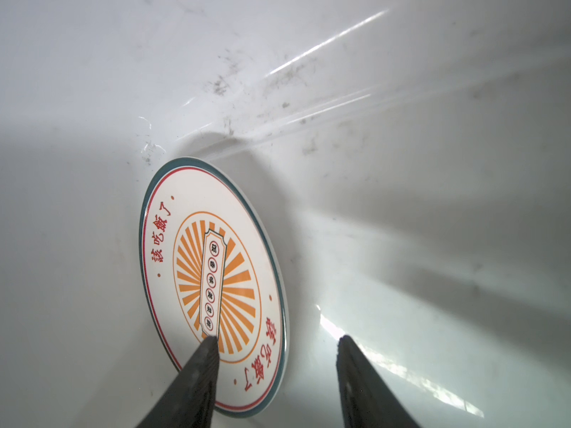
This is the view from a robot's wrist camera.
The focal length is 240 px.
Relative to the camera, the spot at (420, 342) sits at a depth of 0.111 m.
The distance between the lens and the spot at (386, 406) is 0.063 m.
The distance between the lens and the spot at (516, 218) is 0.086 m.
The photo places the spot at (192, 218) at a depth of 0.182 m.
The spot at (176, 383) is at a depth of 0.070 m.
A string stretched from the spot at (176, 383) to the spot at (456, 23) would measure 0.142 m.
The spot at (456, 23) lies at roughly 0.085 m from the camera.
